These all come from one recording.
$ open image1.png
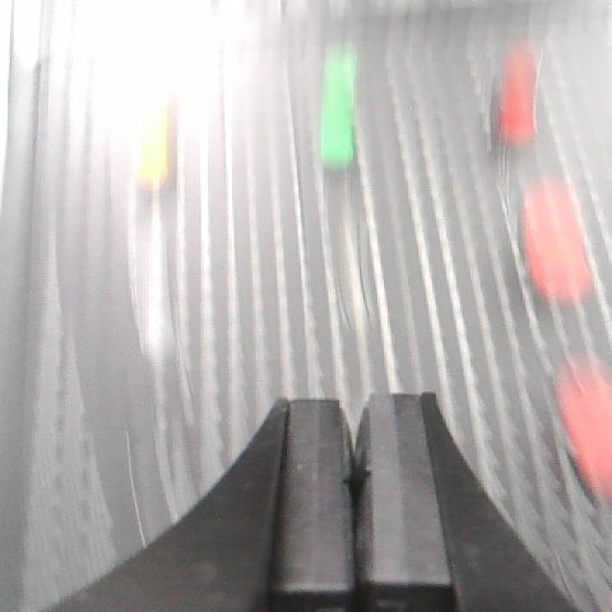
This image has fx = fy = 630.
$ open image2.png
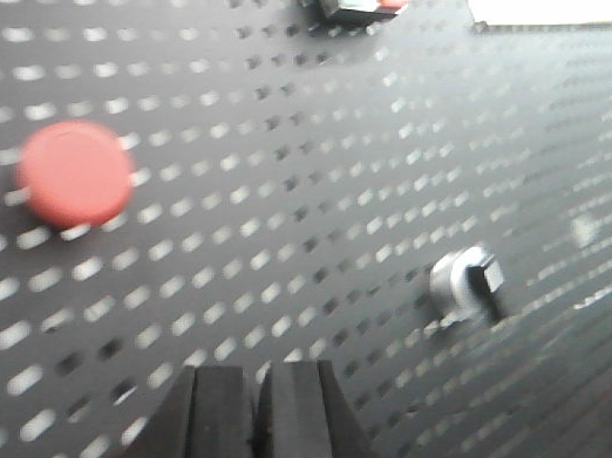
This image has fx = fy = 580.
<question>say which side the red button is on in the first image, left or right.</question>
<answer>right</answer>
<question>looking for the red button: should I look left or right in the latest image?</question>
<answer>left</answer>
